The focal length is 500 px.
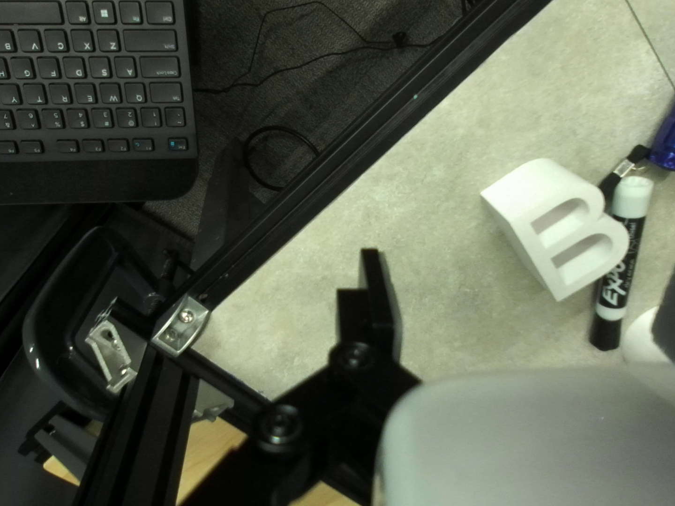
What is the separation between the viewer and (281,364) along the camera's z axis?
0.33 meters

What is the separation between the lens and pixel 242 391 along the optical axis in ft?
1.07

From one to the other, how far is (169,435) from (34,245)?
0.52 meters

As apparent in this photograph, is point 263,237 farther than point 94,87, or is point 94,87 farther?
point 94,87

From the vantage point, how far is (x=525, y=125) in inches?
10.82

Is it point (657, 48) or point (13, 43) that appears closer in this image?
point (657, 48)

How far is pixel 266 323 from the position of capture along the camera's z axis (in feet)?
1.03

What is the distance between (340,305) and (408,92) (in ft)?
0.55

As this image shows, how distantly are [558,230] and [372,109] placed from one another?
0.12m

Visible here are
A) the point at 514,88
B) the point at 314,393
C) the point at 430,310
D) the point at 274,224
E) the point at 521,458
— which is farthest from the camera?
the point at 430,310

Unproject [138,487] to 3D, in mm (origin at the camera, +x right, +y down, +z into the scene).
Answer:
(-93, 110, 231)

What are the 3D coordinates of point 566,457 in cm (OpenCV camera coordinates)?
(3.1, 2.8, 6.9)

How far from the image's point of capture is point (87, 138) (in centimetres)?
41.3

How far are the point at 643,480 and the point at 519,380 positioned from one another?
0.02 meters

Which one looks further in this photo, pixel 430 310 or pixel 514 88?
pixel 430 310

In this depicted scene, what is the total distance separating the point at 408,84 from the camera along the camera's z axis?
26.4 cm

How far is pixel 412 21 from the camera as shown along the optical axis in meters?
1.16

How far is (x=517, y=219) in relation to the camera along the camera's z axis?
0.847 feet

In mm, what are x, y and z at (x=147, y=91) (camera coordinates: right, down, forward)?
(-155, -132, 402)

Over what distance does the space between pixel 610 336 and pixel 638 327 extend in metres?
0.03

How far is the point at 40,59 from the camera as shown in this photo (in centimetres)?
38.1

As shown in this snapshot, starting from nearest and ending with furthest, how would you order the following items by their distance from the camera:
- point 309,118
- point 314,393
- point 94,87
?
point 314,393 → point 94,87 → point 309,118

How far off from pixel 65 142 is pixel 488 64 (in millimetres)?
342
